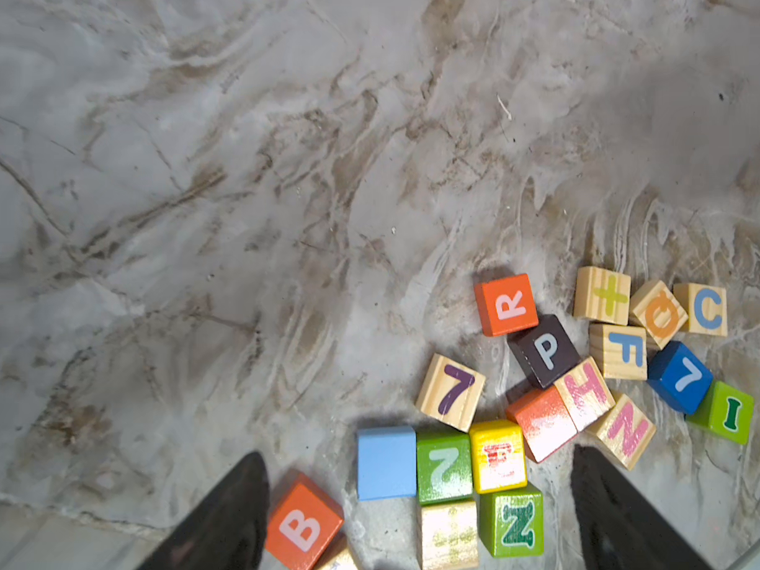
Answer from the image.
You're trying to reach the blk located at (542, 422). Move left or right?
Right.
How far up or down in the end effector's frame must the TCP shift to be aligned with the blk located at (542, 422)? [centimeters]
10.7 cm down.
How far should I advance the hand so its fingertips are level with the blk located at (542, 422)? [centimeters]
Roughly 10.4 cm.
